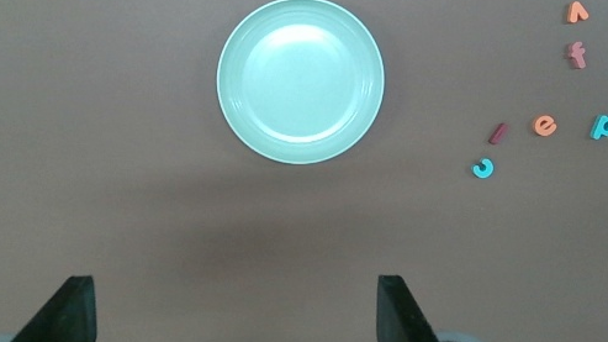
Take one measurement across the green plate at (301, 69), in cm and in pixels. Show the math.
Actual size ≈ 19.6 cm
Edges: (217, 80), (382, 80)
Size in the image = 382 − 217 = 165 px
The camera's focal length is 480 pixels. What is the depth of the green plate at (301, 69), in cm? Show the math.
Depth = focal length × actual size / size in the image = 480 × 19.6 / 165 = 57.0 cm
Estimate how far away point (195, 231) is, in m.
0.608
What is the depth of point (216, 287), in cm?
61.5
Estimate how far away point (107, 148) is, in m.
0.598
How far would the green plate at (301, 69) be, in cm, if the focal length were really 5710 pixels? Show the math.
Depth = focal length × actual size / size in the image = 5710 × 19.6 / 165 = 678.3 cm
